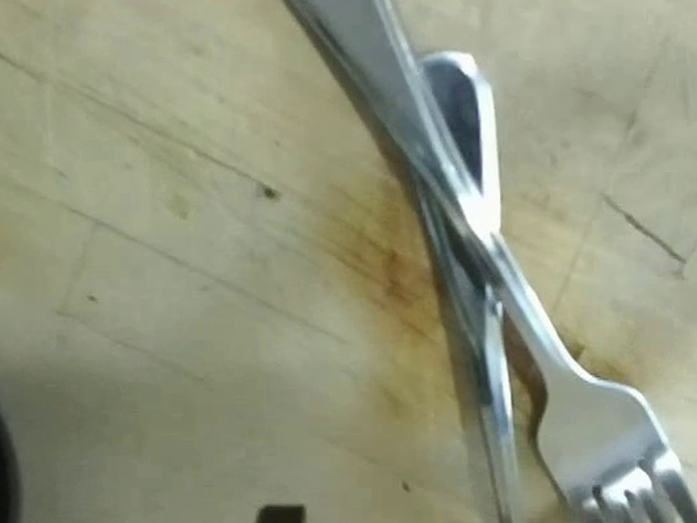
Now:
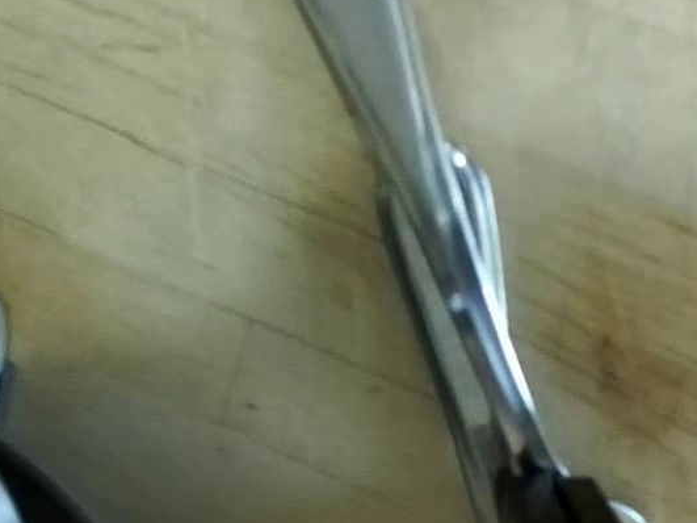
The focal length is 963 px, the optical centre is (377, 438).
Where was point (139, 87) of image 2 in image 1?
[5, 6]
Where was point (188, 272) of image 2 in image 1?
[40, 175]
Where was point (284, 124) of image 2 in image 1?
[137, 54]
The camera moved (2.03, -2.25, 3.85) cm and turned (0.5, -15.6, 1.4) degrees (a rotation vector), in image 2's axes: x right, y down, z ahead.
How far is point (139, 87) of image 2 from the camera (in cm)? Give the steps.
In image 1: (5, 6)
Lens distortion: small
Corrected for the turn = (5, 6) rotated by (-0.5, 15.6, -1.4) degrees = (275, 49)
Shift in x = 275 - 139 = 136 px
Pixels from centre = 275 - 377 = -102 px
Depth = (focal length * move right - pixels from centre * move ahead) / shift = (963 * 2.03 - (-102) * 3.85) / 136 = (1954.89 - (-392.7)) / 136 = 2347.59 / 136 = 17.3 cm
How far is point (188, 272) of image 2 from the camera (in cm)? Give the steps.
In image 1: (40, 175)
Lens distortion: small
Corrected for the turn = (40, 175) rotated by (-0.5, 15.6, -1.4) degrees = (310, 203)
Shift in x = 310 - 188 = 122 px
Pixels from centre = 310 - 377 = -67 px
Depth = (focal length * move right - pixels from centre * move ahead) / shift = (963 * 2.03 - (-67) * 3.85) / 122 = (1954.89 - (-257.95)) / 122 = 2212.84 / 122 = 18.1 cm
